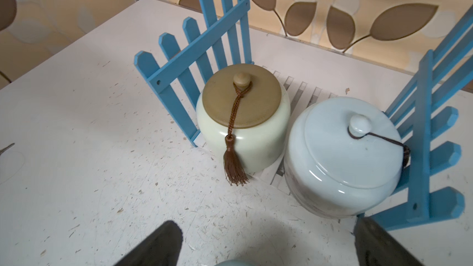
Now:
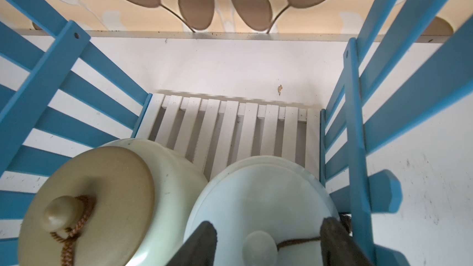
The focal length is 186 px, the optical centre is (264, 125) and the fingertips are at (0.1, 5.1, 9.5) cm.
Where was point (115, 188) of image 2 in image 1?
[262, 83]
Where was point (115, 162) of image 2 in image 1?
[263, 72]
